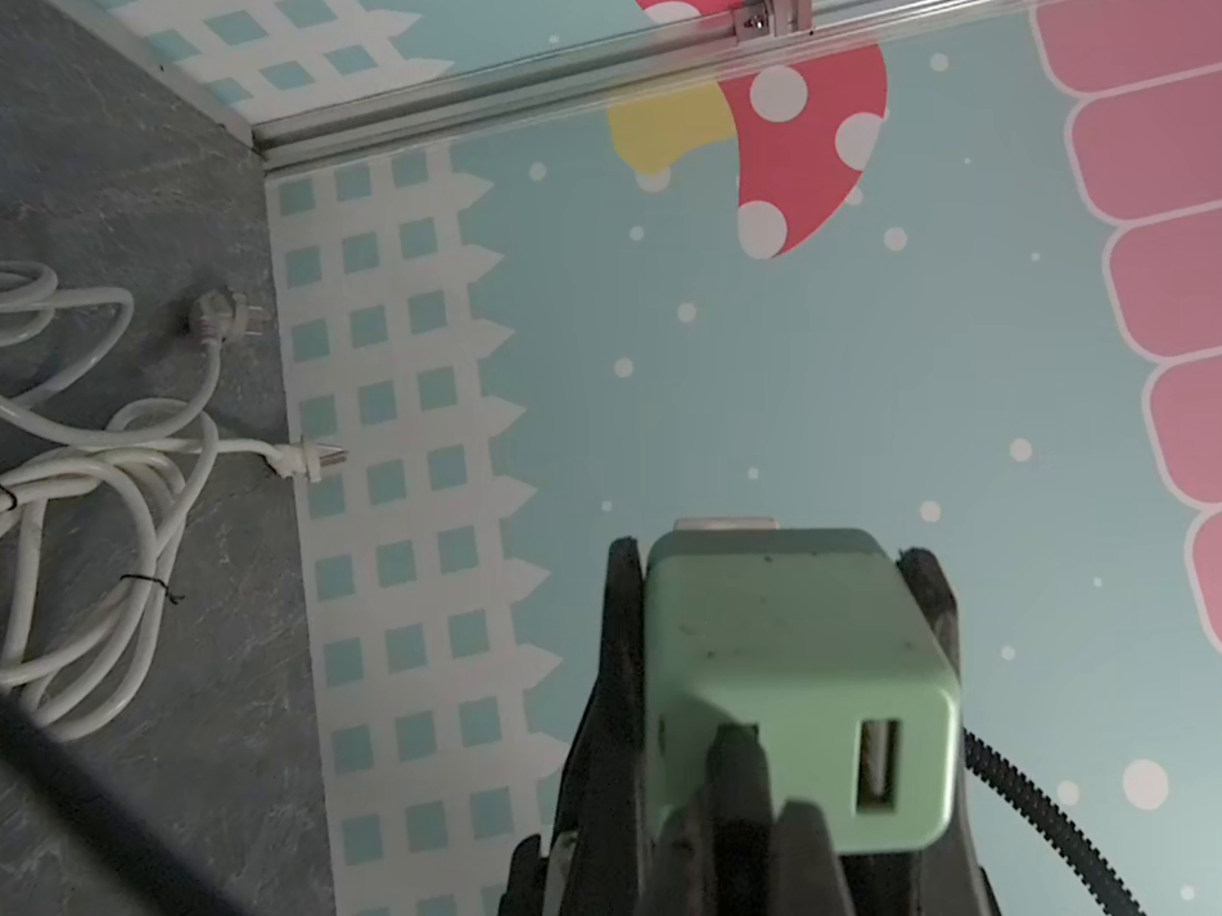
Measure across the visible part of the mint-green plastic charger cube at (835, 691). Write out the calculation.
Physical span ≈ 4.1 cm
Edge pixels: (646, 688), (958, 694)
Span in the image = sqrt((958 - 646)^2 + (694 - 688)^2) = 312 px
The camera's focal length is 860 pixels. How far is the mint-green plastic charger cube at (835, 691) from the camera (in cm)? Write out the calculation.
Distance = focal length * physical span / span in the image = 860 * 4.1 / 312 = 11.3 cm
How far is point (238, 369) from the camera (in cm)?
58.6
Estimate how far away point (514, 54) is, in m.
0.699
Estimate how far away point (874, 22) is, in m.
0.707
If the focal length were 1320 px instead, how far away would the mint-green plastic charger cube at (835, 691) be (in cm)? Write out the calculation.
Distance = focal length * physical span / span in the image = 1320 * 4.1 / 312 = 17.3 cm
